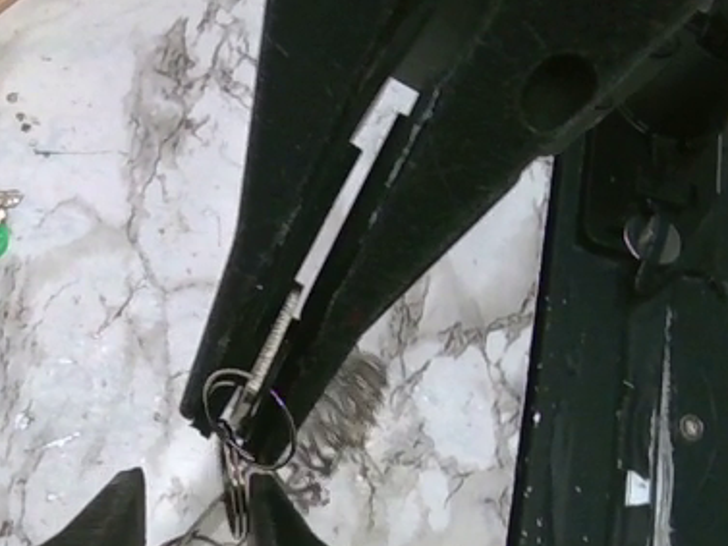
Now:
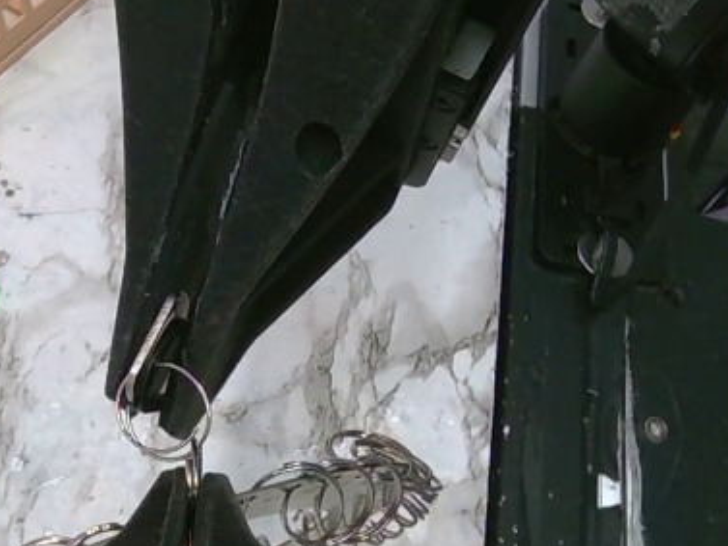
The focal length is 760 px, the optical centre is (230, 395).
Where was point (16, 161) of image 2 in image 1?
[34, 93]
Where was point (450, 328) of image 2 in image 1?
[486, 307]
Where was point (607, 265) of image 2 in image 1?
[655, 251]
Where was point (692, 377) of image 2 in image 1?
out of view
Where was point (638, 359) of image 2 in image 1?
[677, 353]
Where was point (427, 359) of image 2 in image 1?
[459, 338]
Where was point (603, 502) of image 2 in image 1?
[631, 500]
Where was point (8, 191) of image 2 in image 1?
[24, 126]
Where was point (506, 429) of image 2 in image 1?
[537, 417]
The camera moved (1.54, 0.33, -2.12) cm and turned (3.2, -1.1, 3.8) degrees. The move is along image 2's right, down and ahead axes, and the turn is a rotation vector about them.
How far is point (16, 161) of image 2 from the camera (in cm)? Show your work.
Same point in image 1: (34, 93)
Lens distortion: small
Without the rotation = (34, 93) rotated by (-3.2, 1.1, -3.8) degrees = (35, 155)
Disparity in x = 35 - 16 = 19 px
Pixels from centre = 35 - 230 = -195 px
Depth = (focal length * move right - pixels from centre * move ahead) / disparity = (760 * 1.54 - (-195) * (-2.12)) / 19 = (1170.4 - 413.4) / 19 = 757 / 19 = 39.8 cm
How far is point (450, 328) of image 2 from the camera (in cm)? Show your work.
Same point in image 1: (486, 307)
Lens distortion: small
Without the rotation = (486, 307) rotated by (-3.2, 1.1, -3.8) degrees = (496, 332)
Disparity in x = 496 - 450 = 46 px
Pixels from centre = 496 - 230 = 266 px
Depth = (focal length * move right - pixels from centre * move ahead) / disparity = (760 * 1.54 - 266 * (-2.12)) / 46 = (1170.4 - (-563.92)) / 46 = 1734.32 / 46 = 37.7 cm
